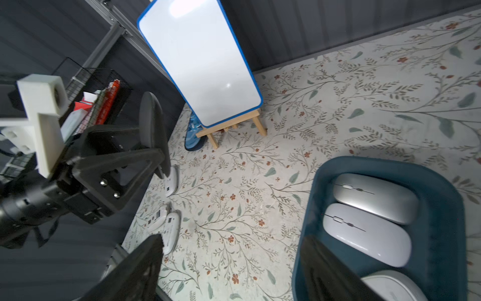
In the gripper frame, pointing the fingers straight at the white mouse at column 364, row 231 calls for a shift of 8.0 inches right and 5.4 inches down.
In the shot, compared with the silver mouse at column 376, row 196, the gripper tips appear lower.
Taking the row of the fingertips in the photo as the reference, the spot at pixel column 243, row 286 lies below it.
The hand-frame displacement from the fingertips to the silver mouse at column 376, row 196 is 9.1 inches right, 3.9 inches down and 5.9 inches forward.
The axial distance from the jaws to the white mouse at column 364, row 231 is 4.7 inches.
